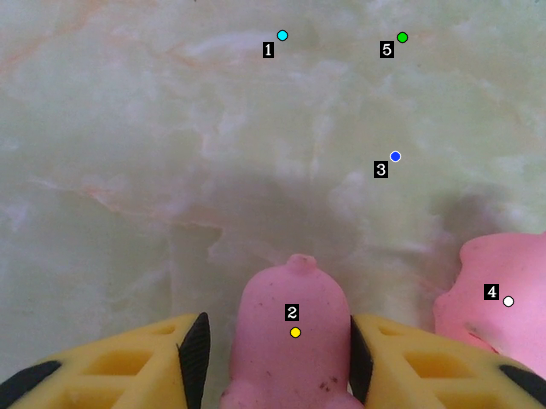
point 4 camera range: 3 inches
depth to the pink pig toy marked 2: 3 inches
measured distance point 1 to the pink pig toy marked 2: 4 inches
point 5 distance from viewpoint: 4 inches
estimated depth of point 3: 4 inches
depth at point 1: 4 inches
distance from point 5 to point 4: 3 inches
